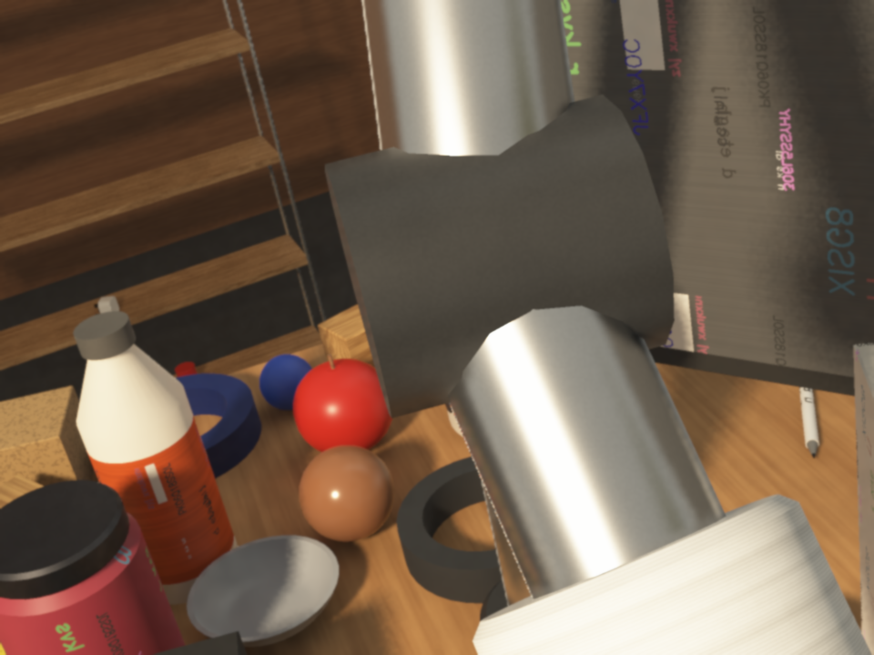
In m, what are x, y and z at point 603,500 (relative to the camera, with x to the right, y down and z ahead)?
(0.032, 0.033, 0.237)

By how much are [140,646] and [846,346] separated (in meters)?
0.360

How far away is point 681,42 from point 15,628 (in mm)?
397

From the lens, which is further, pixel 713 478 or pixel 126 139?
pixel 126 139

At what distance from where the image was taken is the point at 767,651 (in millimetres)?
218

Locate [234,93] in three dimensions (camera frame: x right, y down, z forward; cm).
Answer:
(-57.3, -66.3, 349.8)

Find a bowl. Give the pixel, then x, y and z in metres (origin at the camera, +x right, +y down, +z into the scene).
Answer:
(264,589), at (-0.099, 0.150, 0.709)

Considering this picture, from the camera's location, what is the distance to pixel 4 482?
0.811m

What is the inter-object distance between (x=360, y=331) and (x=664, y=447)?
0.625 meters

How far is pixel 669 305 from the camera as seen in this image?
252mm

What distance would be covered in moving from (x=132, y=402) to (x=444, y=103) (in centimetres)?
45.1

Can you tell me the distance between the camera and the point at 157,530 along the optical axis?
0.692 m

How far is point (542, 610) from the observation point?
0.746ft

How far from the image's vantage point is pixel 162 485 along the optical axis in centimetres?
68.0

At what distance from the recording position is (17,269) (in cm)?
346.4

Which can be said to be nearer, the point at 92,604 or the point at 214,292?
the point at 92,604

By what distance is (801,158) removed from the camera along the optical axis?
544 millimetres

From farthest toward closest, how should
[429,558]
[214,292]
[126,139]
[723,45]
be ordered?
[126,139] → [214,292] → [429,558] → [723,45]
